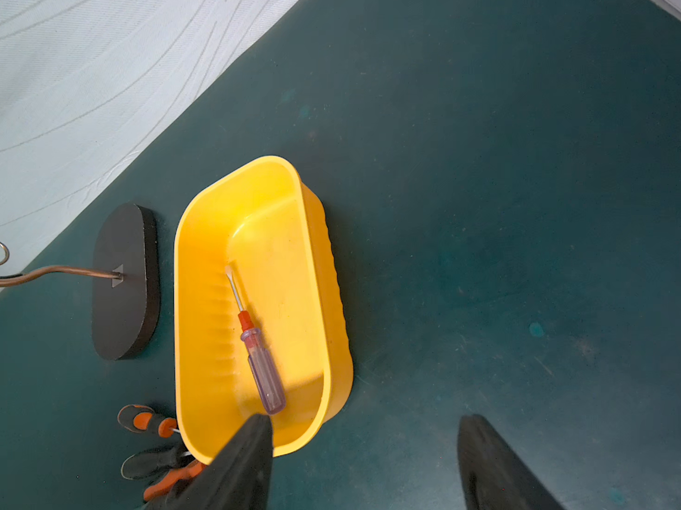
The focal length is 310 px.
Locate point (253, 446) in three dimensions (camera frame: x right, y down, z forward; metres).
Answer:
(-0.024, 0.050, 0.087)

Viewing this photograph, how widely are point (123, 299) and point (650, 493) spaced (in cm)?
56.7

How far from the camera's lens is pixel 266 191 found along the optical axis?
356 mm

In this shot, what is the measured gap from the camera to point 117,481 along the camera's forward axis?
1.274 ft

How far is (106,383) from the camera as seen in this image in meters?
0.442

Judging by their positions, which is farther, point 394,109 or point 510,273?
point 394,109

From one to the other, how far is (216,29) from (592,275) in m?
0.535

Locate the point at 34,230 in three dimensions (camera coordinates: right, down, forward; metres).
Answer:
(-0.554, -0.041, 0.584)

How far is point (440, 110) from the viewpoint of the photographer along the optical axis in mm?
319

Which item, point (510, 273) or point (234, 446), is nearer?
point (234, 446)

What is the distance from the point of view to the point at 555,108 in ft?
0.891

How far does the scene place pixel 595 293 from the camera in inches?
8.93

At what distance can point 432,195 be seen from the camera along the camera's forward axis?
0.990 ft

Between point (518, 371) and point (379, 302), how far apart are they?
0.411 ft

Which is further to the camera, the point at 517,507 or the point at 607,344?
the point at 607,344

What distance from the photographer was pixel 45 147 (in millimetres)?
487

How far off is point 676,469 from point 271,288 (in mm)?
345

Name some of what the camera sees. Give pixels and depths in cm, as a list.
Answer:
- storage box (198, 331): 33.2 cm
